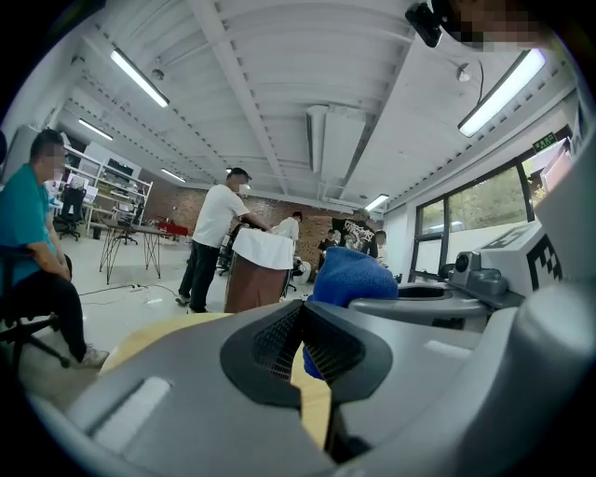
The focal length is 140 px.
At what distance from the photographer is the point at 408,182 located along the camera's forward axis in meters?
2.613

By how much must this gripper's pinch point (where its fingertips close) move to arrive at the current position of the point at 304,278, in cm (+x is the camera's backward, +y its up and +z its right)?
(-345.8, -109.6, 12.0)

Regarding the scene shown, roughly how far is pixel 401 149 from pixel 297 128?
179.5cm

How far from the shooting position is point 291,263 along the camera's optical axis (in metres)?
1.037

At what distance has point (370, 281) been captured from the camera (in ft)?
0.346

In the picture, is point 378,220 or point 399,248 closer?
point 399,248

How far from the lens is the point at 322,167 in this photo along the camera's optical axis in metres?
2.492

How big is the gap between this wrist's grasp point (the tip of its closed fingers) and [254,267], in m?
0.906

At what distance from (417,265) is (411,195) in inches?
66.64

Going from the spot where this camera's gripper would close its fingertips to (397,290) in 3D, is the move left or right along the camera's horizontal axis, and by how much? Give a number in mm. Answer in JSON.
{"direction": "right", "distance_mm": 73}

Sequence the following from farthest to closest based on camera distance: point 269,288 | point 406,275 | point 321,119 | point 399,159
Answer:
point 406,275, point 399,159, point 321,119, point 269,288

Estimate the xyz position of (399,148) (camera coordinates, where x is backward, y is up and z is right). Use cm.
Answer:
(-184.3, 143.0, 166.6)

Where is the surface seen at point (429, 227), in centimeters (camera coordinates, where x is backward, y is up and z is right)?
(-254.4, 14.4, 296.2)

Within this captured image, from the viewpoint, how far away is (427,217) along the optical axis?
2636mm

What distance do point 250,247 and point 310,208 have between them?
3.822 metres

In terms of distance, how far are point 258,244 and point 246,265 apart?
0.180m

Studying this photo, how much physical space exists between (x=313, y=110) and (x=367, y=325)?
2.070 metres

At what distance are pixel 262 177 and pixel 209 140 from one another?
186.2 cm

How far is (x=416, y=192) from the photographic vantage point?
258.7 cm

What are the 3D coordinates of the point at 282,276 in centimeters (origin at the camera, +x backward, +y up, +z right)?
(-101.4, -31.3, -13.0)

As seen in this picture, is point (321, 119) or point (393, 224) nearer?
point (321, 119)

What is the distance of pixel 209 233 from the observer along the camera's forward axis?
126.5 centimetres

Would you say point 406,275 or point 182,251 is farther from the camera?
point 182,251

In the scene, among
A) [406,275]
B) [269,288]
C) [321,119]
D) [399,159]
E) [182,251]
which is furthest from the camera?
[182,251]

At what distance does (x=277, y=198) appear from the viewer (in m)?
4.667

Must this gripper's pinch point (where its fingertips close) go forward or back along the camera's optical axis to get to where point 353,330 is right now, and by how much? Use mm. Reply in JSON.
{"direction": "back", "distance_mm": 47}

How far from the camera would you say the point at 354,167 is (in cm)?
270.5
